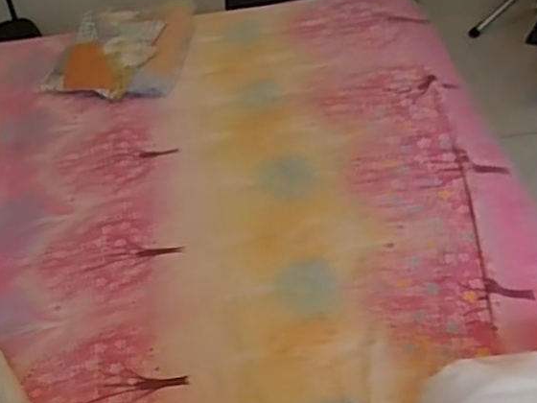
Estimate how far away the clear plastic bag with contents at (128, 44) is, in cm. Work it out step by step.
Edge pixels: (43, 89), (192, 6)
Real span ≈ 46.1 cm
Span in pixels = √((192 − 43)² + (89 − 6)²) = 171 px
Focal length ≈ 630 px
Depth = focal length × real span ÷ span in pixels = 630 × 46.1 ÷ 171 = 169.8 cm
